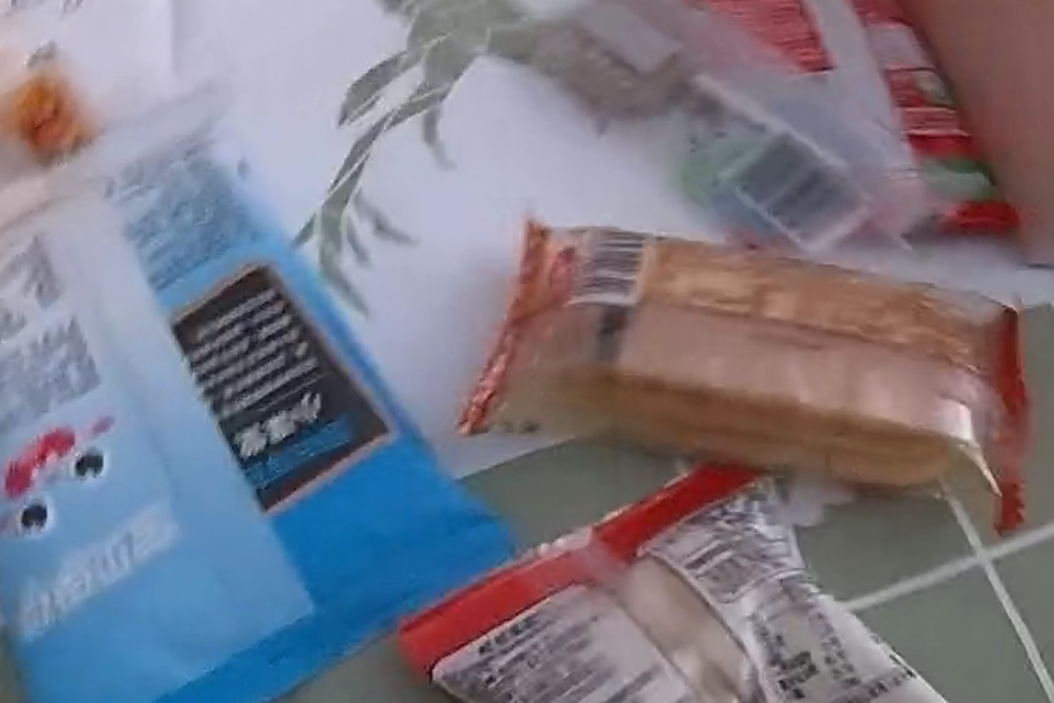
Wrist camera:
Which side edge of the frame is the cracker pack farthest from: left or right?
Left.
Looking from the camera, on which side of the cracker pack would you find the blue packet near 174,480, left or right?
Left.
